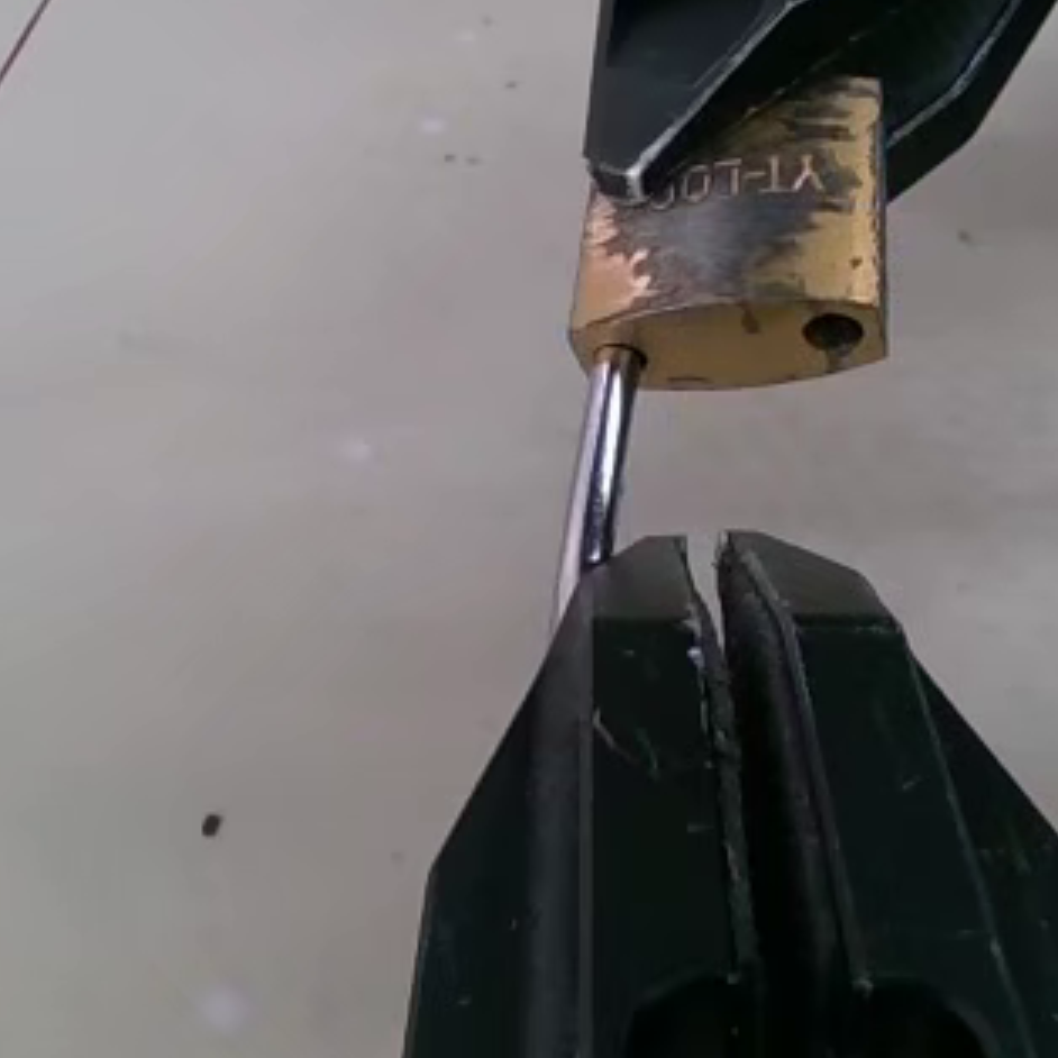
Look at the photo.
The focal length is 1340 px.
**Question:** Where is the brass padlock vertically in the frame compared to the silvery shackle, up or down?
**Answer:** up

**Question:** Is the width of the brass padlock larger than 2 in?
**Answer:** No

